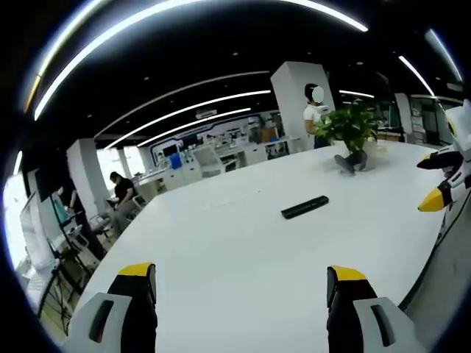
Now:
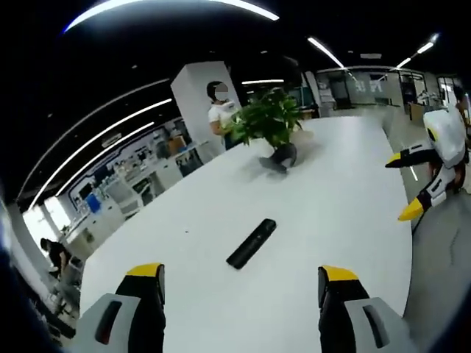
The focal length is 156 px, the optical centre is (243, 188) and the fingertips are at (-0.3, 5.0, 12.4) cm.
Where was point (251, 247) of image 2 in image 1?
[303, 208]
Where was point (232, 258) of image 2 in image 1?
[286, 211]
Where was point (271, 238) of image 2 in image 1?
[321, 208]
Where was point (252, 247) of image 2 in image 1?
[305, 209]
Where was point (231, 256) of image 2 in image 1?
[286, 209]
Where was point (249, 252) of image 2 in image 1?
[300, 211]
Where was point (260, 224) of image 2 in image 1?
[317, 198]
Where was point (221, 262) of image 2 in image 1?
[275, 212]
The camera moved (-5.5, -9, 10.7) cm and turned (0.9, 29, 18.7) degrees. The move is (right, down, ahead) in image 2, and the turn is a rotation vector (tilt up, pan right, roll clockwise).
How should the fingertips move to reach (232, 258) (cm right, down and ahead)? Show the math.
Match in image 1: (286, 211)
Lens distortion: too large to triangulate
Depth by eye ≈ 31.6 cm
Right of the camera ≈ -2.3 cm
Down from the camera ≈ 15.2 cm
From the fingertips = (right, down, depth) − fingertips = (-2.3, 15.2, 31.6) − (-0.3, 5.0, 12.4) = (-2.0, 10.2, 19.2) cm
Between the fingers? no
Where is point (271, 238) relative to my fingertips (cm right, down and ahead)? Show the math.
Match in image 1: (321, 208)
Lens distortion: too large to triangulate
Depth by eye ≈ 34.2 cm
Right of the camera ≈ 6.3 cm
Down from the camera ≈ 11.4 cm
From the fingertips = (right, down, depth) − fingertips = (6.3, 11.4, 34.2) − (-0.3, 5.0, 12.4) = (6.6, 6.4, 21.8) cm
Between the fingers? no
